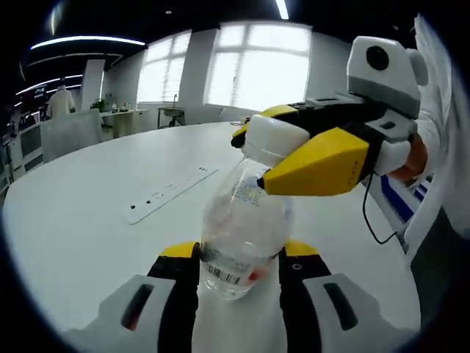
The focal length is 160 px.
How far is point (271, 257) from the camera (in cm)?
8.8
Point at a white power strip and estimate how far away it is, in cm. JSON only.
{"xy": [136, 211], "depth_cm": 22.6}
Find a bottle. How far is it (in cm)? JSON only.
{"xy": [247, 222], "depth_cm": 7.7}
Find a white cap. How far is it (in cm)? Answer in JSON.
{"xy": [272, 139], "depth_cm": 6.2}
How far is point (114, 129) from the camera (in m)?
2.817
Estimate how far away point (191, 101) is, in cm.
270.7
